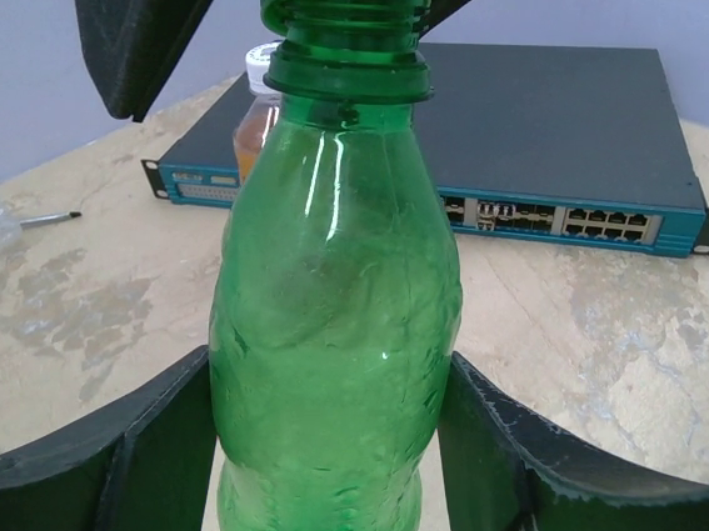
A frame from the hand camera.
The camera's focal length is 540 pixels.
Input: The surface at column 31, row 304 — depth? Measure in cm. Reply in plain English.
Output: From the look of it, the surface at column 31, row 304 is 42.6 centimetres from the camera.
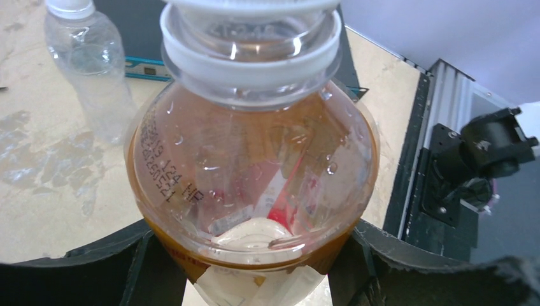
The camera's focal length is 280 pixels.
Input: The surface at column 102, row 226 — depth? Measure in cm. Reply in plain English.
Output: From the look of it, the surface at column 102, row 226 is 32.6 centimetres from the camera.
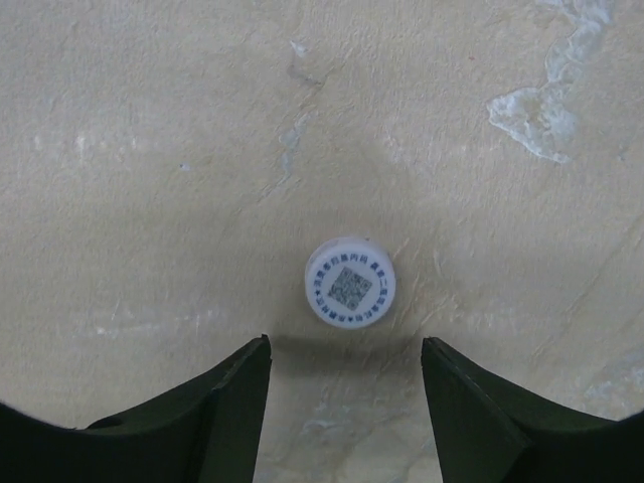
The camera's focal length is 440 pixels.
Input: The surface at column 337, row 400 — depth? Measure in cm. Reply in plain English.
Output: From the look of it, the surface at column 337, row 400 is 16.4 centimetres from the camera.
